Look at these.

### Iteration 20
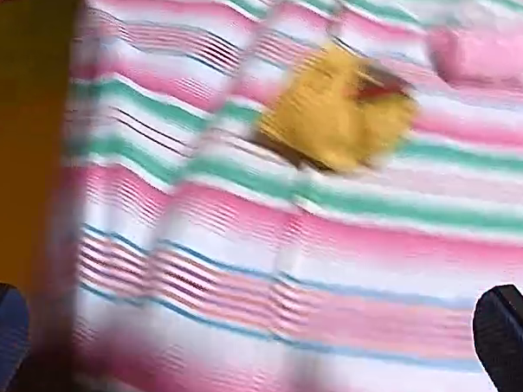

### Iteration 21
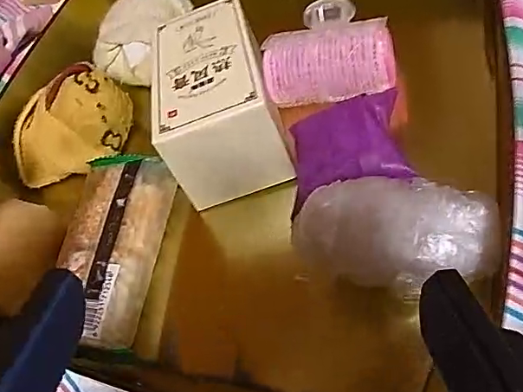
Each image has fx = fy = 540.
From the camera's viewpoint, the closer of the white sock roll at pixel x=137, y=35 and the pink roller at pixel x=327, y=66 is the pink roller.
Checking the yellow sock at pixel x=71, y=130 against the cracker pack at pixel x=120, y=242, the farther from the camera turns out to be the yellow sock.
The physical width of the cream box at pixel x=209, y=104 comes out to 5cm.
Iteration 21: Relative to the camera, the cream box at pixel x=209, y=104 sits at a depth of 23cm.
